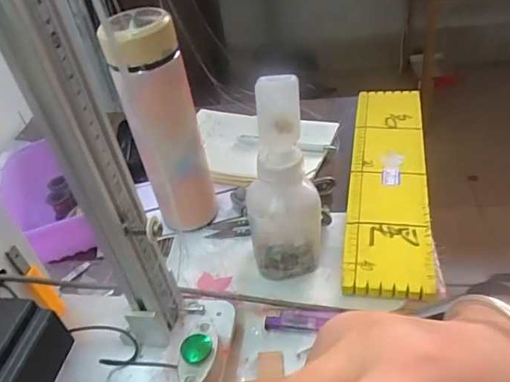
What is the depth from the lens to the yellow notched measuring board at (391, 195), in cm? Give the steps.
Edge pixels: (392, 91), (391, 298)
Real size parallel to the image plane: about 23.3 cm
Size in the image = sqrt((392 - 391)^2 + (298 - 91)^2) = 207 px
Focal length: about 480 px
Distance = focal length * real size / size in the image = 480 * 23.3 / 207 = 54.0 cm
